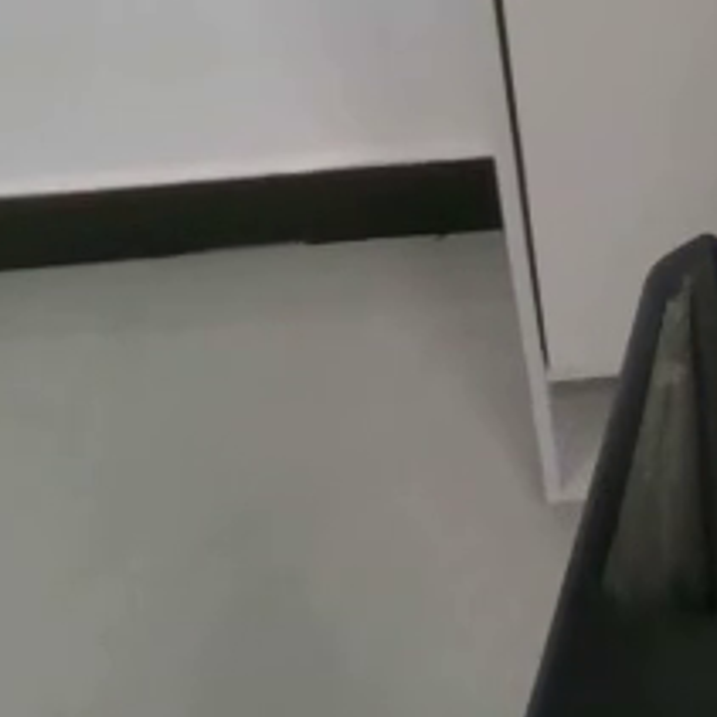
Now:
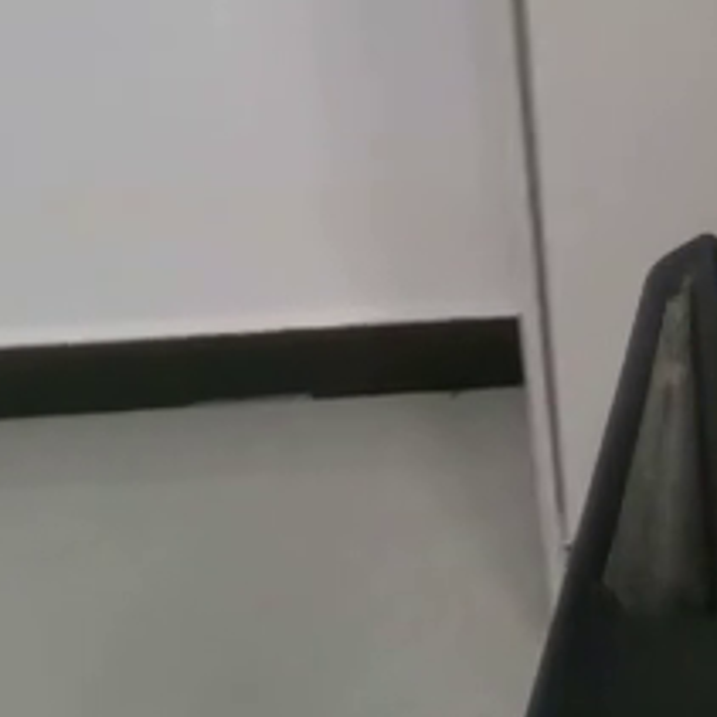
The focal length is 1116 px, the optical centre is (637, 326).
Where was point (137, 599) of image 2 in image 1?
[130, 442]
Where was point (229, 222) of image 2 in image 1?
[204, 66]
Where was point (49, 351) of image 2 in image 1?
[30, 204]
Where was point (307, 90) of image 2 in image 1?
out of view
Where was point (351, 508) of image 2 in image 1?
[339, 352]
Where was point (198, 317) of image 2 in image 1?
[179, 167]
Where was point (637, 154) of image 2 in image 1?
out of view
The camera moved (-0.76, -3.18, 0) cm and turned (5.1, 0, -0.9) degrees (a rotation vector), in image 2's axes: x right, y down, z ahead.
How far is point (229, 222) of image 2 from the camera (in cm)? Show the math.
Match in image 1: (204, 66)
Lens distortion: small
With the camera's turn undone = (204, 66) rotated by (-5.1, 0, 0.9) degrees = (215, 162)
Disparity in y = 162 - 222 = -60 px
Pixels from centre = 162 - 326 = -164 px
Depth = (focal length * move down - pixels from centre * move ahead) / disparity = (1116 * (-3.18) - (-164) * 0) / (-60) = (-3548.88 - 0) / (-60) = -3548.88 / (-60) = 59.1 cm
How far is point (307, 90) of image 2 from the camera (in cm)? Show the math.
Match in image 1: out of view, so can't triangulate
Depth: about 54.1 cm
